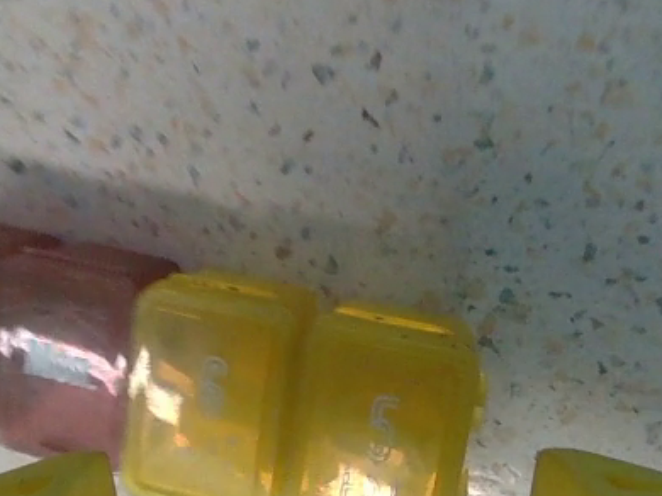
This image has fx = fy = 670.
Which direction, right or left, would a robot push the dark red-brown container near (2, 330) to get it to the yellow container near (301, 420)?
right
which way does the dark red-brown container near (2, 330) move in the image to get to the yellow container near (301, 420), up or down?
down
